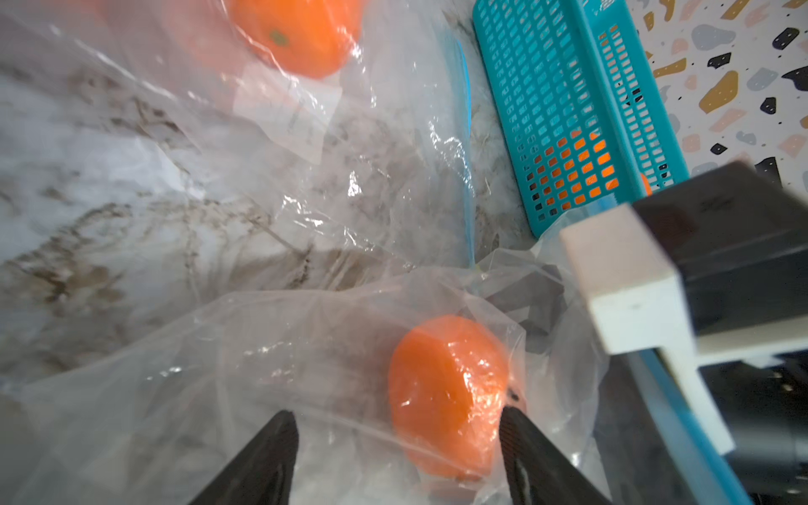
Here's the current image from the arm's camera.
gripper aim correction toward the teal basket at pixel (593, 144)	160 mm right; 65 mm up
gripper advance to level with the teal basket	186 mm
